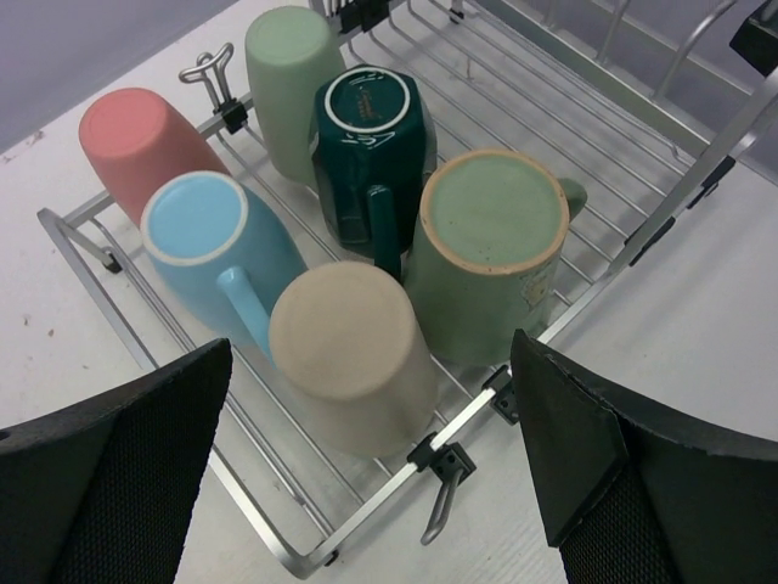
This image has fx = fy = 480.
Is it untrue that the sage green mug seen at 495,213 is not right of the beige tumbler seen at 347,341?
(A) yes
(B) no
(A) yes
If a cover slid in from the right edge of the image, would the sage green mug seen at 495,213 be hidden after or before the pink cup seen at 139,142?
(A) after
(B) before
(B) before
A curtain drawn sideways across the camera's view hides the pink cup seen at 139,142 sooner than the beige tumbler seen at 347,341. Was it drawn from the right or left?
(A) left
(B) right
(A) left
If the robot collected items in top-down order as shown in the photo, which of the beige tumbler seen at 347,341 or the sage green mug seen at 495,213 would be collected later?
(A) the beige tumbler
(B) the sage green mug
(A) the beige tumbler
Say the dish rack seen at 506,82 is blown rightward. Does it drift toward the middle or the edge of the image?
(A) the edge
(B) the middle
(A) the edge
